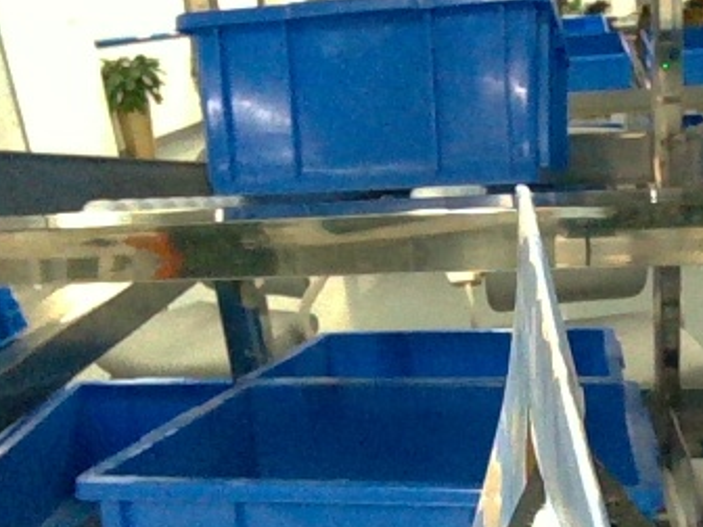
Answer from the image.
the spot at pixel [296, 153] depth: 809mm
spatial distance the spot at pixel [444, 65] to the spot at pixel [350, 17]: 95mm
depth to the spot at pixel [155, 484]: 691mm
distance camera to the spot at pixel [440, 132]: 768mm
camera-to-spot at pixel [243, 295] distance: 1332mm
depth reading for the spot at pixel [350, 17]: 773mm
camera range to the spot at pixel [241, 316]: 1340mm
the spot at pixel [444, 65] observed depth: 758mm
